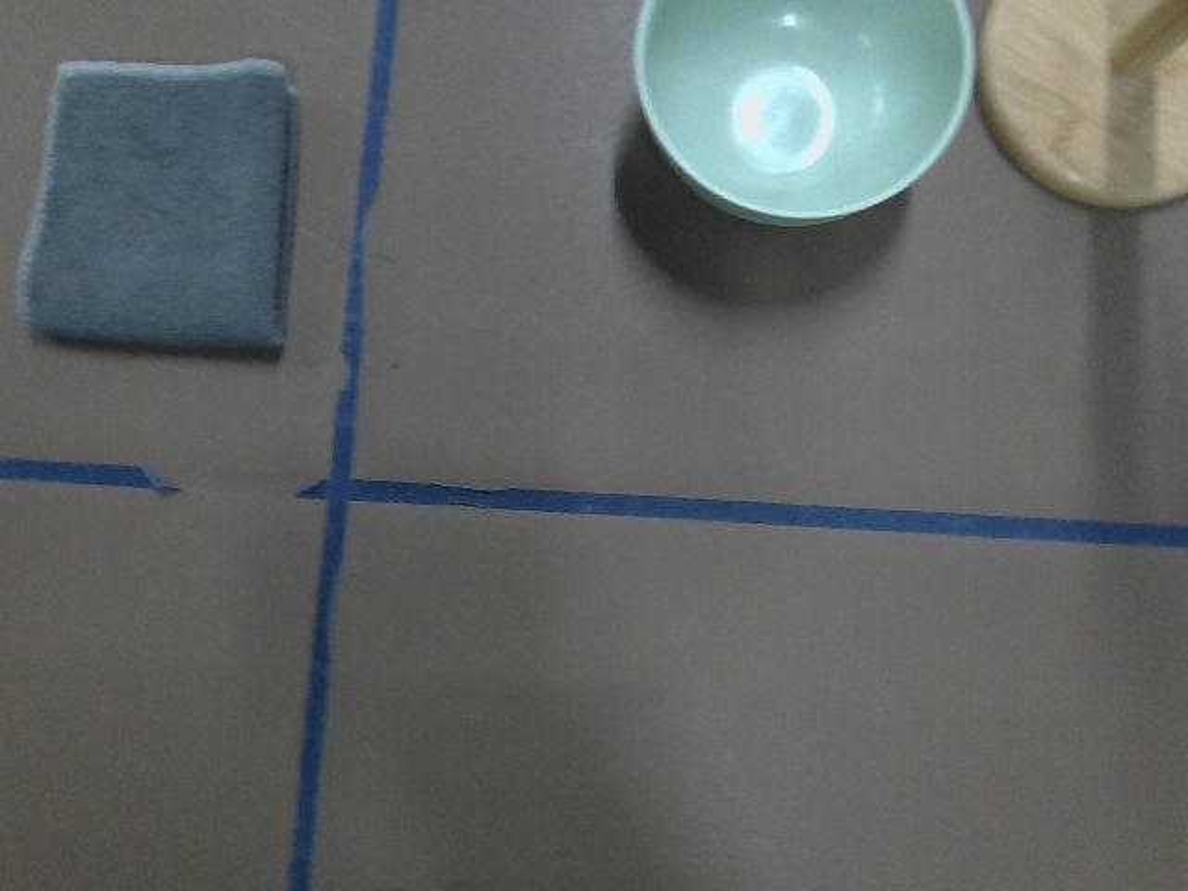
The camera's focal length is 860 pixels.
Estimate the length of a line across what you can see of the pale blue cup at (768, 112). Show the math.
True size: about 12.7 cm
Edge pixels: (645, 112), (964, 112)
Size in the image = 964 - 645 = 319 px
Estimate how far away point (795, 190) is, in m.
0.386
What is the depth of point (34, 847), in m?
0.380
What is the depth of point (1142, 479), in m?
0.387
